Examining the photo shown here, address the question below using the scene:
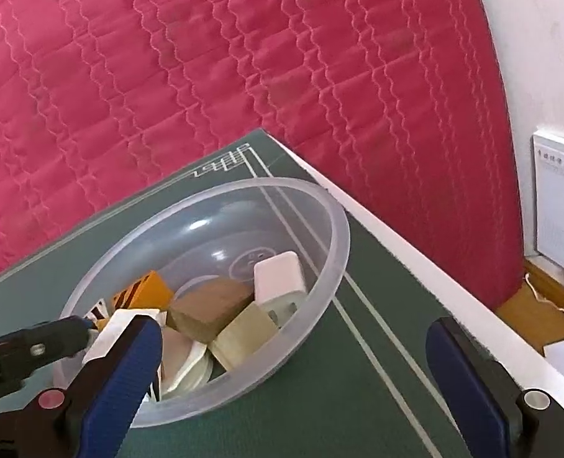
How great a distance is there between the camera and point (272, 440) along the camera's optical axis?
0.518 feet

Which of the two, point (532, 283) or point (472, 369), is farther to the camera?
point (532, 283)

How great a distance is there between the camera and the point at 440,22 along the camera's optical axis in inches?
21.87

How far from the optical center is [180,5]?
45.8 cm

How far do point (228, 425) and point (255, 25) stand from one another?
1.676 ft

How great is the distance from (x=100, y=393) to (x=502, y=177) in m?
0.846

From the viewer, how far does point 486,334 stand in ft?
0.518

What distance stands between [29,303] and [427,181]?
66.2 cm

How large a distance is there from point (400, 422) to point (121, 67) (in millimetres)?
532

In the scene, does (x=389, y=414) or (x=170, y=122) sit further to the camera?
(x=170, y=122)

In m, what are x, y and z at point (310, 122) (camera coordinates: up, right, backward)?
(0.163, 0.044, -0.573)

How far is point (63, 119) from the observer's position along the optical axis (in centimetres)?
48.0

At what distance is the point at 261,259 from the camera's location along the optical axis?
27.6cm

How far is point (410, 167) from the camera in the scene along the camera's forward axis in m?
0.643

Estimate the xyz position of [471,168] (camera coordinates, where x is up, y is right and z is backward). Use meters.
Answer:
(0.119, 0.376, -0.688)

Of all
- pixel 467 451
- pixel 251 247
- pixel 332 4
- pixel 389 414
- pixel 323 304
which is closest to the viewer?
pixel 467 451

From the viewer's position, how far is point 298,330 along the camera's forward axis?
165 millimetres

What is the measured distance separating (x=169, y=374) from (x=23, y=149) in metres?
0.488

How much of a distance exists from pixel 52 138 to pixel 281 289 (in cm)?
47.1

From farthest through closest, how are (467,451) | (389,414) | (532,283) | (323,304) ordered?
(532,283) > (323,304) > (389,414) > (467,451)

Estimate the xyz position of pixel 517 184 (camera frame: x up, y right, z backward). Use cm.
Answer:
(9.6, 53.5, -75.1)

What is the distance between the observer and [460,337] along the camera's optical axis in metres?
0.092

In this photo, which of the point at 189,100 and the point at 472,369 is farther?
the point at 189,100
